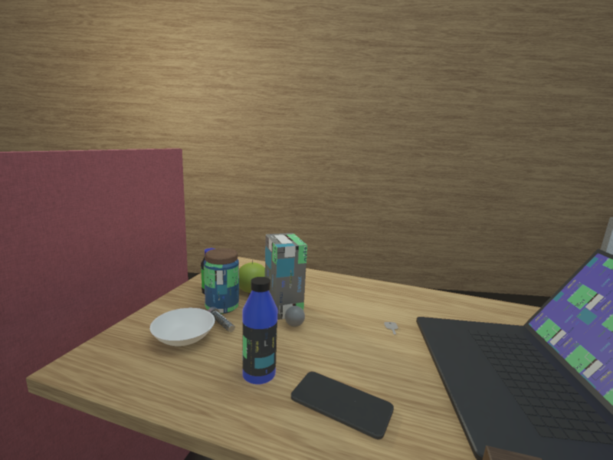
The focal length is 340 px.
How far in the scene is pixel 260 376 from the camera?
0.54m

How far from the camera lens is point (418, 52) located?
2515mm

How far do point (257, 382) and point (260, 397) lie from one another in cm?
2.9

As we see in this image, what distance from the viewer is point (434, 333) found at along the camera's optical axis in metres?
0.69

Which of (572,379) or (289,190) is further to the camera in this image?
(289,190)

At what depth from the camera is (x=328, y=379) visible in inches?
21.47

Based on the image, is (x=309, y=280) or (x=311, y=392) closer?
(x=311, y=392)

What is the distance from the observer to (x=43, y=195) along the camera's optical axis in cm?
68.6

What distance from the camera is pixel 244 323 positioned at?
52.1cm

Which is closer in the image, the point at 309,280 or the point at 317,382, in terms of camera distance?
the point at 317,382

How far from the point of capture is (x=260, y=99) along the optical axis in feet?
8.71

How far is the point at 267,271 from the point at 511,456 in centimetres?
53.4

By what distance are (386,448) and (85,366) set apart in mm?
489

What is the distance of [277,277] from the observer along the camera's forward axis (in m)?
0.70

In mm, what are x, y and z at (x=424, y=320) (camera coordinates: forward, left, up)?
(739, -260, -198)

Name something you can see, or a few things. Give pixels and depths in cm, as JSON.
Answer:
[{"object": "phone", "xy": [344, 404], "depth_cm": 49.7}, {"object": "bowl", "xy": [182, 326], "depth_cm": 67.9}, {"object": "bolt", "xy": [221, 320], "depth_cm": 68.4}, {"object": "jar", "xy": [221, 280], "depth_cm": 71.6}]

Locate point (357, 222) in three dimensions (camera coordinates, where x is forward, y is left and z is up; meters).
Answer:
(2.877, -0.435, 0.062)

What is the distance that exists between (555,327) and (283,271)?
1.812 feet
